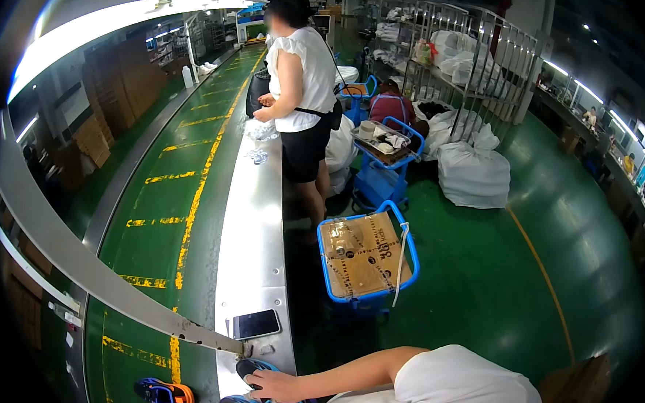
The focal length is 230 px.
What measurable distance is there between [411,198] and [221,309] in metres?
1.737

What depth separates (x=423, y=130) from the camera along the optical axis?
1792 millimetres

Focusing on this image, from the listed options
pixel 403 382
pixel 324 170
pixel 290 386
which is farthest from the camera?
pixel 324 170

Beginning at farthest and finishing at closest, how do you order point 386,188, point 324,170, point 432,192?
1. point 432,192
2. point 386,188
3. point 324,170

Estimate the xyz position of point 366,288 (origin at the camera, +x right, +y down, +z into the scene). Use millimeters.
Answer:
(158, 325, 780)

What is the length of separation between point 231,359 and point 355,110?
6.674 ft

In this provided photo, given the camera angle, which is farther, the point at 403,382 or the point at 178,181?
the point at 178,181

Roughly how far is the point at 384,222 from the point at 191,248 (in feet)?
2.640

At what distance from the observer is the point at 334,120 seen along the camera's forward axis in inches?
42.49

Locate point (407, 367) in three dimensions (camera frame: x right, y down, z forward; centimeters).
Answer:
(10.5, 21.7, 21.8)

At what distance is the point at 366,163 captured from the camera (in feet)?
5.501

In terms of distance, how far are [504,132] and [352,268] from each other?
230.7 centimetres

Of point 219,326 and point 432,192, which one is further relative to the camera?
point 432,192

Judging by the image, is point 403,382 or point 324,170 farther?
point 324,170

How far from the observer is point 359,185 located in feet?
5.698

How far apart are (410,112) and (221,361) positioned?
2093 mm

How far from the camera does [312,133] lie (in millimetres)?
1024

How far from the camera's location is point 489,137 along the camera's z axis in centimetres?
140.7

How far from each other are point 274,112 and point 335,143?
70.2cm

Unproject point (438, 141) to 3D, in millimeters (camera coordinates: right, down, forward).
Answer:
(1010, -518, 1736)

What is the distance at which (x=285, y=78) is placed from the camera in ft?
2.631

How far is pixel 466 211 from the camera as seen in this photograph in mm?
1813

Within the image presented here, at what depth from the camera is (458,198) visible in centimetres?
169.8
